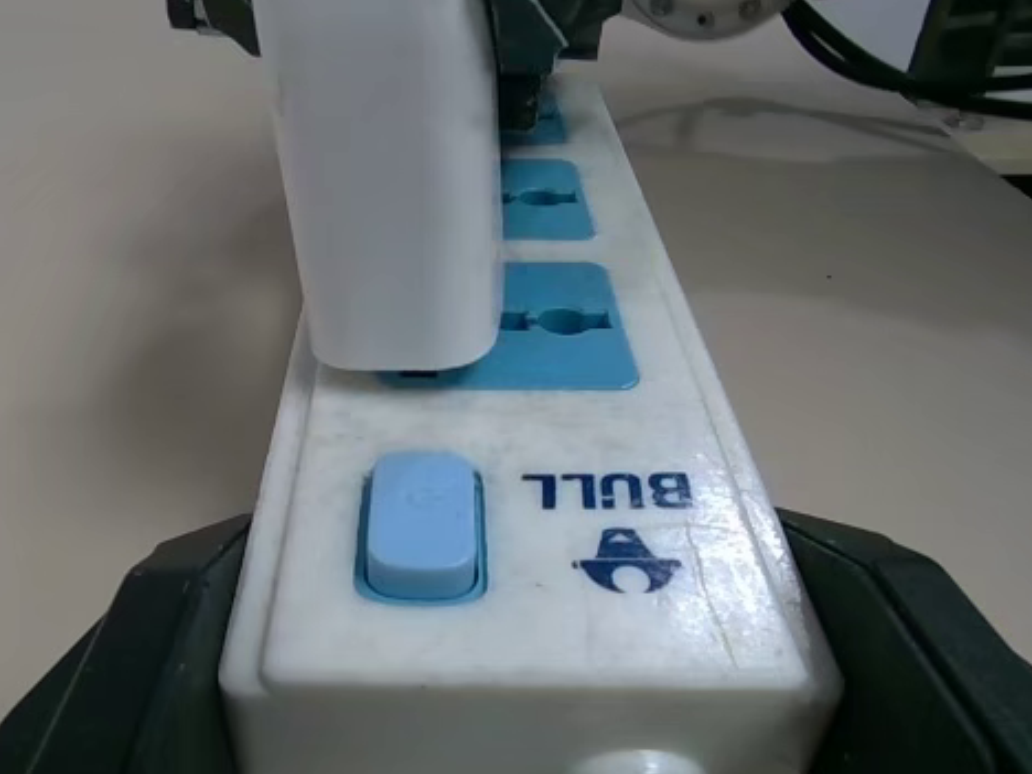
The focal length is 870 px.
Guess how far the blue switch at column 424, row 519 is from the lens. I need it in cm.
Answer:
I'd estimate 8.5 cm.
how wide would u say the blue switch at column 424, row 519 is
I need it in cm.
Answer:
1.2 cm wide.
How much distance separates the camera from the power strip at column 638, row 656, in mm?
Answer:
That's 78 mm.
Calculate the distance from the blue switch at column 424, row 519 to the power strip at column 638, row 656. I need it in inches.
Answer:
Just about 0.9 in.
